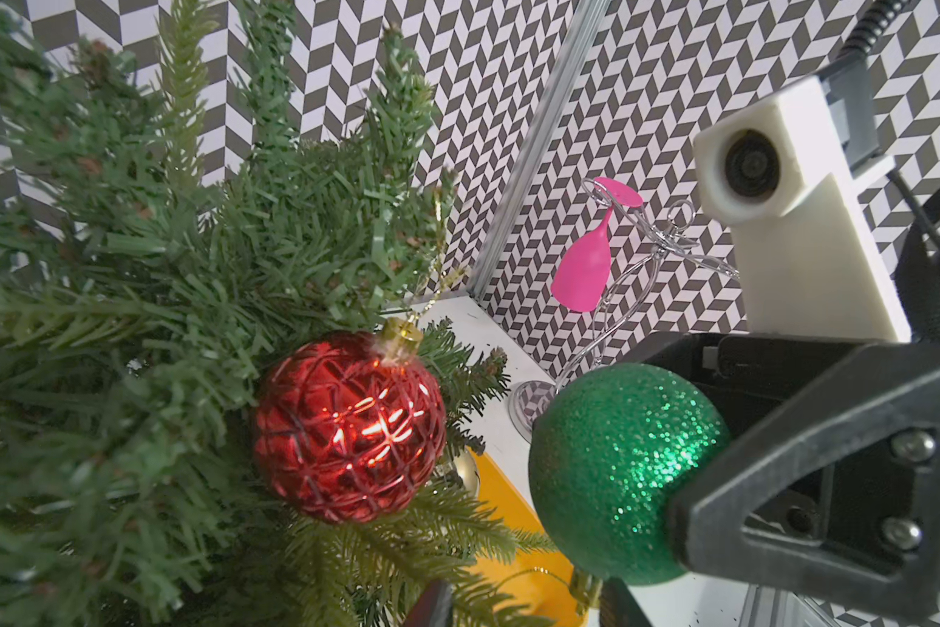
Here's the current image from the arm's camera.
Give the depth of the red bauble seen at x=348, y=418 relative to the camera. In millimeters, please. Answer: I'd estimate 104 millimeters.
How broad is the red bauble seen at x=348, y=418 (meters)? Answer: I'd put it at 0.050 meters.
